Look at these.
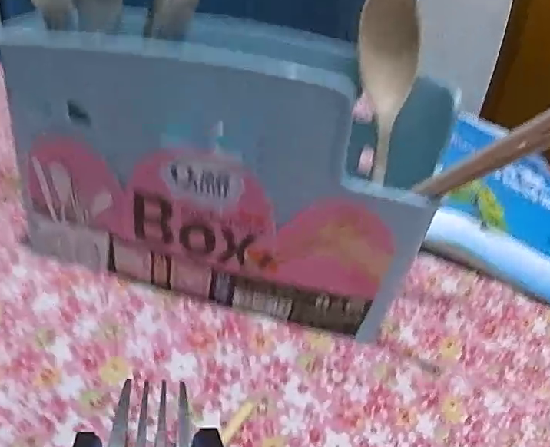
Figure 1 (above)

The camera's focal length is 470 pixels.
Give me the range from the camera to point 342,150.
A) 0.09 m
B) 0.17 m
B) 0.17 m
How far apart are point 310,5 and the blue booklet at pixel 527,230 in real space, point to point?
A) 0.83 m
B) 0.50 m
A) 0.83 m
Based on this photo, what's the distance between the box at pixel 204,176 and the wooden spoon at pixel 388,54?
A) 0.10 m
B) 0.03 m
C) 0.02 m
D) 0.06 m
A) 0.10 m
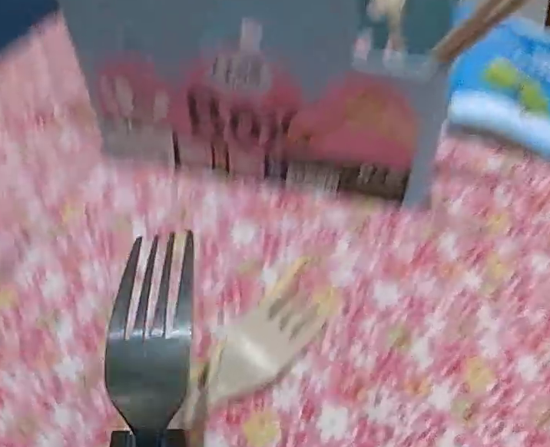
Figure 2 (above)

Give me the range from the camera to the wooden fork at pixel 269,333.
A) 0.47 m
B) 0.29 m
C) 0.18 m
C) 0.18 m
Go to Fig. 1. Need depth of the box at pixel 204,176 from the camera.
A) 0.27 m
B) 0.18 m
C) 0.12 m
B) 0.18 m
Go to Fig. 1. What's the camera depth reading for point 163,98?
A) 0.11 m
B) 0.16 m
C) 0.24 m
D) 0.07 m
B) 0.16 m
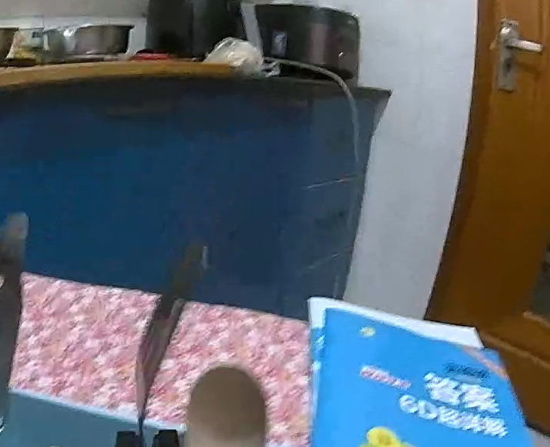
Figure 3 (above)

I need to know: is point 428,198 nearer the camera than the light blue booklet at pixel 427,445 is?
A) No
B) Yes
A) No
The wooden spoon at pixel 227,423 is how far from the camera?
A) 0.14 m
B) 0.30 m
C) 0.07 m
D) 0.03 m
A) 0.14 m
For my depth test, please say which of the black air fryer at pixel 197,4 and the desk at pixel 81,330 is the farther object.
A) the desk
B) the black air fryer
B) the black air fryer
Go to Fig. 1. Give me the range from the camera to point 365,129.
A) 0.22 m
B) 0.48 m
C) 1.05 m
A) 0.22 m
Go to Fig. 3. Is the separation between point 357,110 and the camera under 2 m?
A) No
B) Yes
B) Yes
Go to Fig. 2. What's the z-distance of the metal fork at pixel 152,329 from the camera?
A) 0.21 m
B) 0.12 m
B) 0.12 m
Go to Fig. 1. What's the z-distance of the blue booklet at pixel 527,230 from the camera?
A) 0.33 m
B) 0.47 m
A) 0.33 m
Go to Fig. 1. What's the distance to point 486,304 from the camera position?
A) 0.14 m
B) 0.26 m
B) 0.26 m
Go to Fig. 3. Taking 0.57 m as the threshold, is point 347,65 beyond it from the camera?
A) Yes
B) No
A) Yes
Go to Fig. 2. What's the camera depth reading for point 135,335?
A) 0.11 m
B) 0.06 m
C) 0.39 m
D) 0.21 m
A) 0.11 m
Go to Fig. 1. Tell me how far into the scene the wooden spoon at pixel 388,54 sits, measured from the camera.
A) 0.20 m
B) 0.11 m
A) 0.20 m
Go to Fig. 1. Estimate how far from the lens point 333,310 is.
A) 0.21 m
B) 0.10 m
A) 0.21 m
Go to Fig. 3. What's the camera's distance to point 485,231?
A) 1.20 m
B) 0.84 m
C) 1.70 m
A) 1.20 m
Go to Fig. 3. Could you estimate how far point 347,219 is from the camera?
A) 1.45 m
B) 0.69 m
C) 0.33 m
A) 1.45 m
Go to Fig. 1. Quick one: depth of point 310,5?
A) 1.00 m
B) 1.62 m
A) 1.00 m
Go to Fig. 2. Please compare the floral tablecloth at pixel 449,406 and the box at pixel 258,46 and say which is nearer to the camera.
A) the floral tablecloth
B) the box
A) the floral tablecloth
